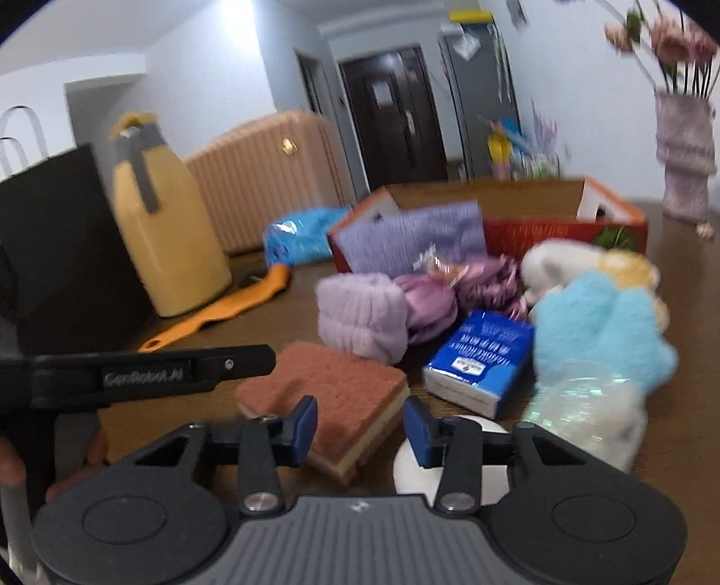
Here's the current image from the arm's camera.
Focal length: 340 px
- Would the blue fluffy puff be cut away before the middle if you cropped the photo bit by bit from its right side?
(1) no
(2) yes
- 2
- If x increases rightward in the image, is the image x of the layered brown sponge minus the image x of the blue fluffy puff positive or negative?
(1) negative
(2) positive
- 1
